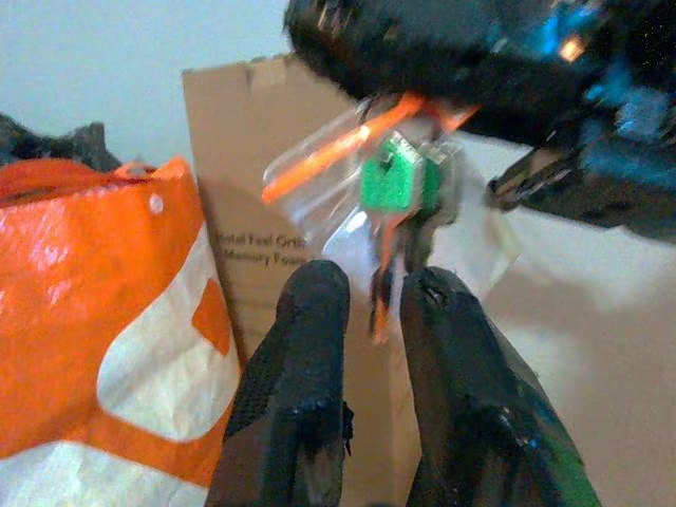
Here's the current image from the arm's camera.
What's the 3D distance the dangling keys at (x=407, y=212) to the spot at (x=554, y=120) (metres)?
0.041 m.
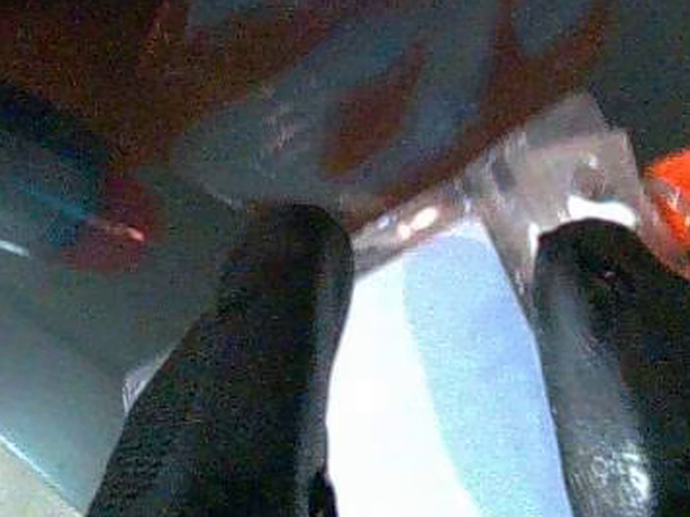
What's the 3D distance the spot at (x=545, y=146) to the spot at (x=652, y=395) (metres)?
0.063 m.
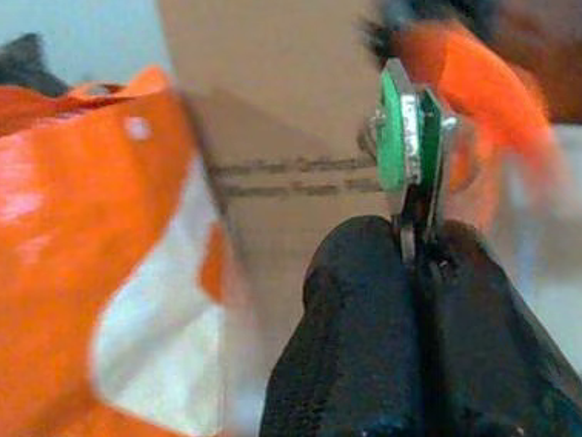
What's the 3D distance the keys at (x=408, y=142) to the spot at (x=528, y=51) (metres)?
0.035 m.
